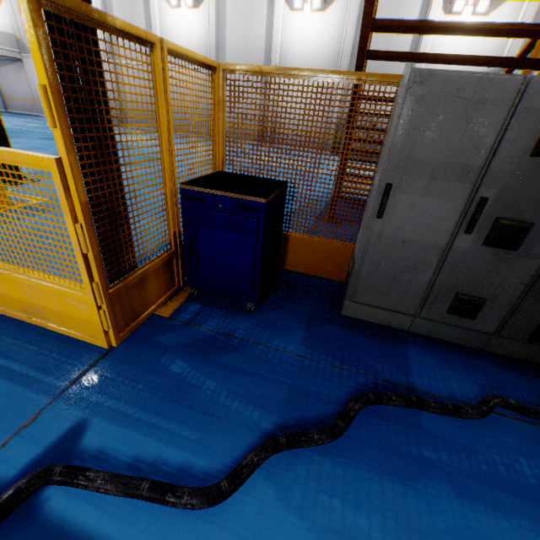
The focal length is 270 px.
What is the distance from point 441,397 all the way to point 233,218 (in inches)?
88.8

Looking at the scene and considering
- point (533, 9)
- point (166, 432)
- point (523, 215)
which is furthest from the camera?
point (533, 9)

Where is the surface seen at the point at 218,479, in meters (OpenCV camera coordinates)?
(-0.30, 1.20, 1.54)

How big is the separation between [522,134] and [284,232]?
2.31m

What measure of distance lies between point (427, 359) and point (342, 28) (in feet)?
61.3

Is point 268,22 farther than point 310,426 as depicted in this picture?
Yes

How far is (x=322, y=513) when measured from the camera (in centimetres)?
145

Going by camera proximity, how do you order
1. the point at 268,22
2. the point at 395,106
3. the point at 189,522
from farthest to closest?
the point at 268,22, the point at 395,106, the point at 189,522

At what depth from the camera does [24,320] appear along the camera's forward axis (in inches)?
96.3

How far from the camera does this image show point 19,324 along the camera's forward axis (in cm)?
241

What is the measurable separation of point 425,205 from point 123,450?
9.06 ft

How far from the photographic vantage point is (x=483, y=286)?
238cm

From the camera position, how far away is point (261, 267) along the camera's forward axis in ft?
8.41

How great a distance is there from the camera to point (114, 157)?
74.5 inches

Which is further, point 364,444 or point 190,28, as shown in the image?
point 190,28

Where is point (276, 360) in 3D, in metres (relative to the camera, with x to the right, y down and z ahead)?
(0.05, 0.78, 2.33)

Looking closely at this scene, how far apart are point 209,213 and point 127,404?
62.9 inches

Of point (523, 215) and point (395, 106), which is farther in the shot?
point (395, 106)

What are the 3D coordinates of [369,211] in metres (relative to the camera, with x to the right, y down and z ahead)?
(0.91, -0.54, 2.46)

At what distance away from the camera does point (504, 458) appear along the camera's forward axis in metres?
1.79

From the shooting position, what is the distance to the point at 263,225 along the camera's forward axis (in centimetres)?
232

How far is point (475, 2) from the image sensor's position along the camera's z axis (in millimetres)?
12859

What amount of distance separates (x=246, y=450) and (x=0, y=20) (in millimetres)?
33509
